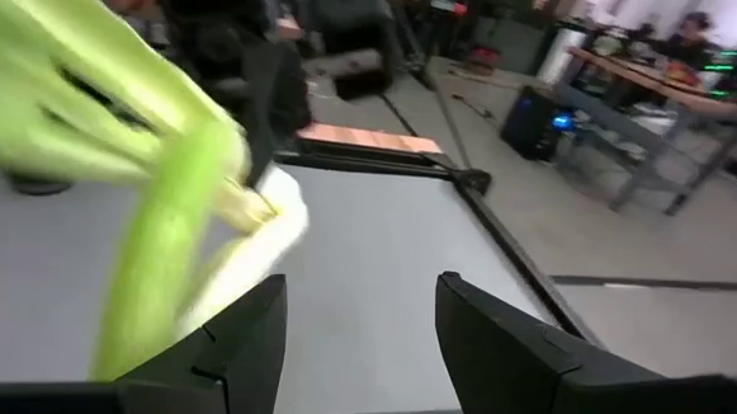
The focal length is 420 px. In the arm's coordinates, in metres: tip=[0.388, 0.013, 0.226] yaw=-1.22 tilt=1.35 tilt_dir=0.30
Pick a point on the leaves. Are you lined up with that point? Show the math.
Leaves: pixel (169, 217)
Where the gripper would land if it went straight down: below the picture
Gap right in the picture ~ -0.061 m
Gap up in the picture ~ 0.025 m
Picture right, in the arm's axes = (cos(yaw), sin(yaw)) = (cos(-1.22), sin(-1.22)) = (0.344, -0.939)
Picture up, in the arm's axes = (-sin(yaw), cos(yaw)) = (0.939, 0.344)
Move = gap right * picture right + gap up * picture up = -0.061 * (0.344, -0.939) + 0.025 * (0.939, 0.344) = (0.002, 0.066) m
Target = tip + move = (0.388, 0.013) + (0.002, 0.066) = (0.390, 0.079) m
Length of the move = sqrt(0.002**2 + 0.066**2) = 0.066 m
Lined up (within 0.02 m)? 0.066 >= 0.02, so no
